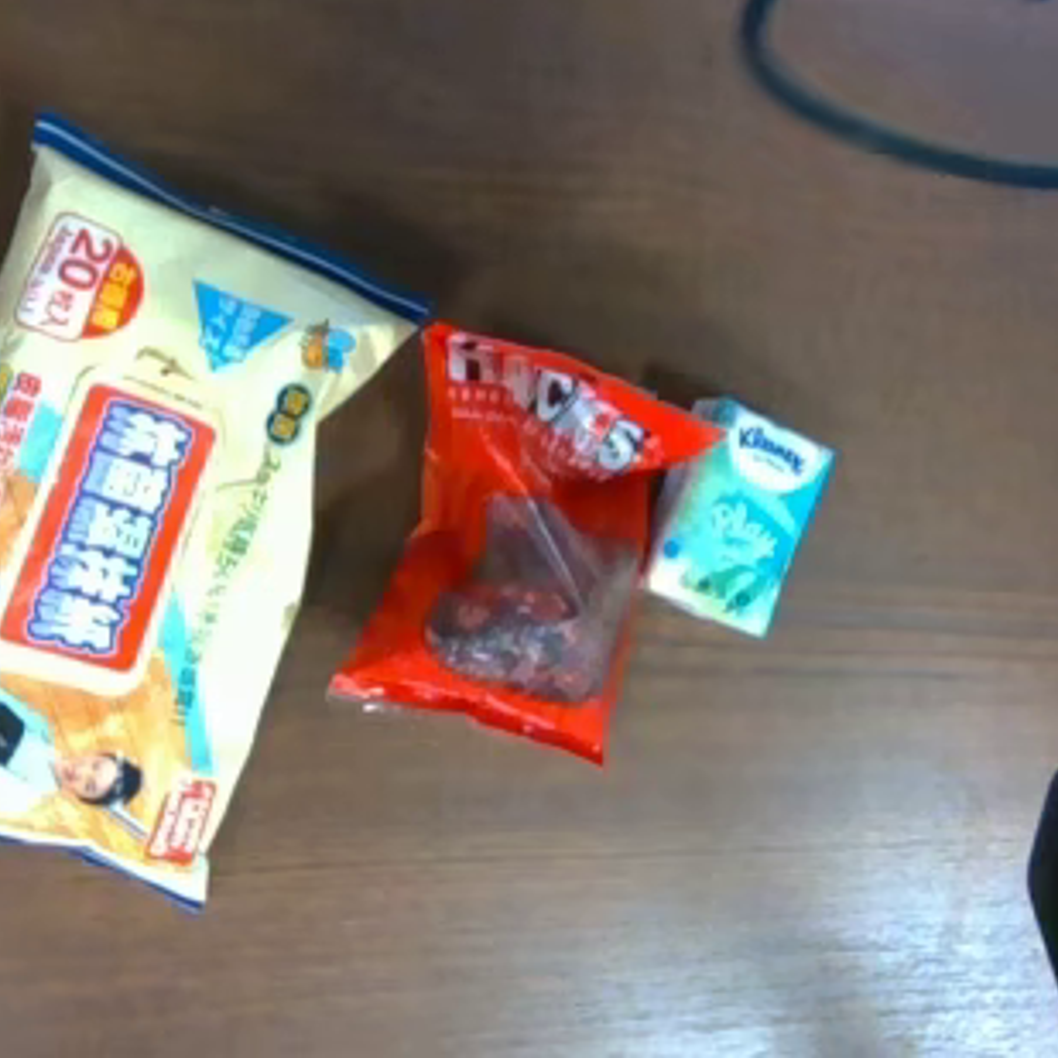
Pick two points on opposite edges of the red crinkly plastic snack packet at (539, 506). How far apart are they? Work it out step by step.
True size ≈ 12.3 cm
Edge pixels: (483, 721), (577, 363)
Size in the image = sqrt((577 - 483)^2 + (721 - 363)^2) = 370 px
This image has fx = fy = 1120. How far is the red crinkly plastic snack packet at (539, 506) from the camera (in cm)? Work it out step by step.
Depth = focal length * true size / size in the image = 1120 * 12.3 / 370 = 37.2 cm
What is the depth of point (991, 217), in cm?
46.8
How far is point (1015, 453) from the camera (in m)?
0.468
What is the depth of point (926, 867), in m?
0.452
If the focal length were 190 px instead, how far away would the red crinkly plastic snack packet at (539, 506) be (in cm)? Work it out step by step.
Depth = focal length * true size / size in the image = 190 * 12.3 / 370 = 6.3 cm
